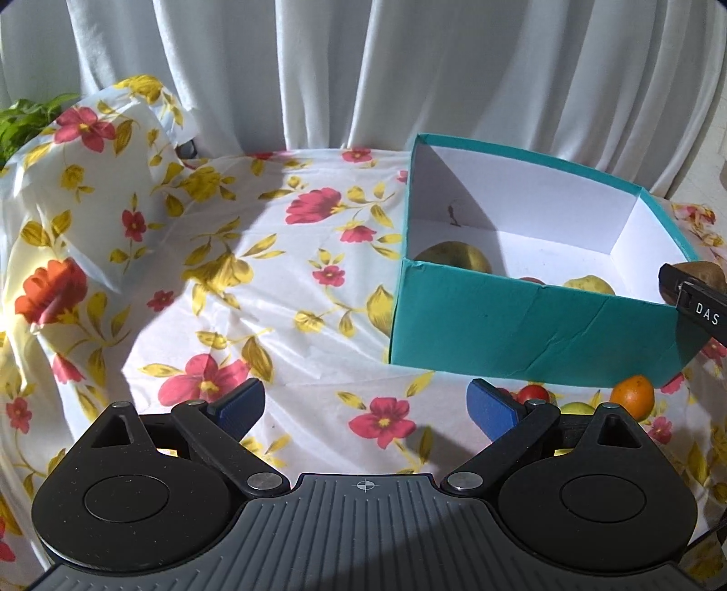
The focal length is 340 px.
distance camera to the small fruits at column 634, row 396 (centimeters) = 19.4
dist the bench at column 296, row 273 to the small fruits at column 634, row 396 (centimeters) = 32.2
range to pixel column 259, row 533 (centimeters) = 4.6
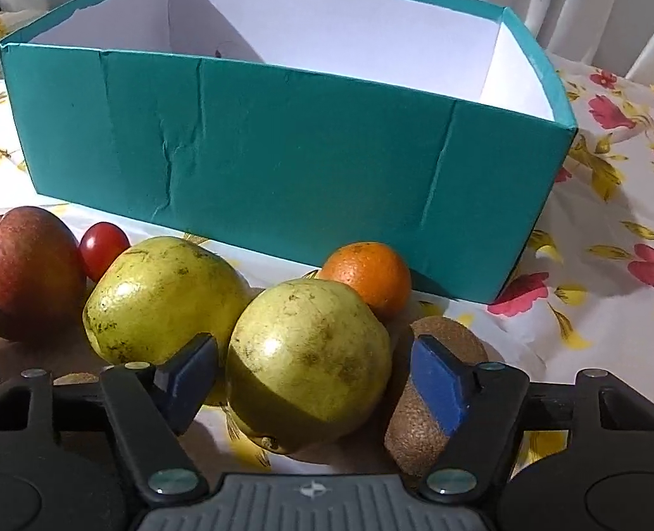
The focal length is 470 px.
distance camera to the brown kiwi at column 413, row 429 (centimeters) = 15.6
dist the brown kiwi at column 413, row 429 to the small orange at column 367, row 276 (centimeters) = 7.0
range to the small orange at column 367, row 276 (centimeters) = 20.0
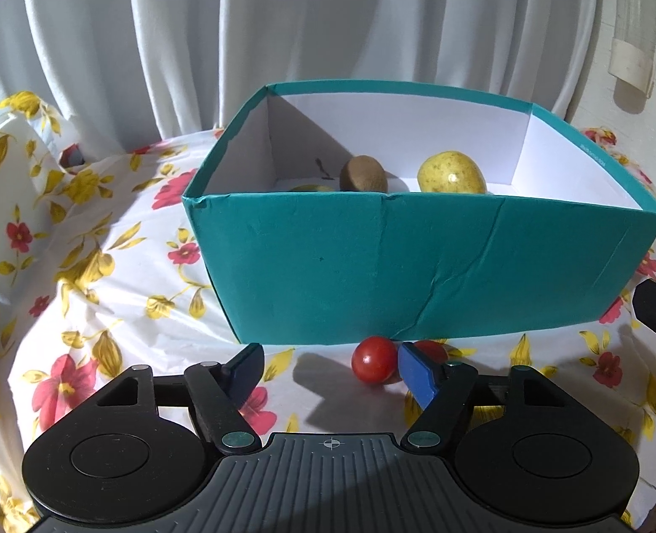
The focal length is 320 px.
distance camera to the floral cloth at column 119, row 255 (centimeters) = 25.4
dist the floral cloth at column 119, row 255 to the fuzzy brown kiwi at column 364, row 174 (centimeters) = 24.1
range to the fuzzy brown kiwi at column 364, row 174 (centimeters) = 26.6
